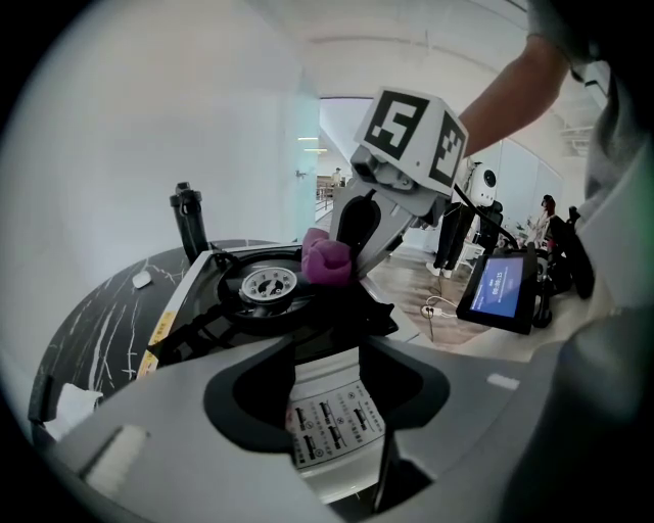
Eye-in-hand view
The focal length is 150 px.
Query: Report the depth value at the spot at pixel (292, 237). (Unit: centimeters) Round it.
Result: 218 centimeters
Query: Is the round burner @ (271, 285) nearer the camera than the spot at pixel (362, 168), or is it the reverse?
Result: the spot at pixel (362, 168)
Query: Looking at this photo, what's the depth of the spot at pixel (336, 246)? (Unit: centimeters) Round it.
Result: 16 centimeters
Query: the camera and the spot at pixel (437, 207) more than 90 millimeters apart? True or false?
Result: true
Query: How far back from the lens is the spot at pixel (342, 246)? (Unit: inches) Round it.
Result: 6 inches
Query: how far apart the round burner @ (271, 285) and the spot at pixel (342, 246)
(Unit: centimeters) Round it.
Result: 10 centimeters
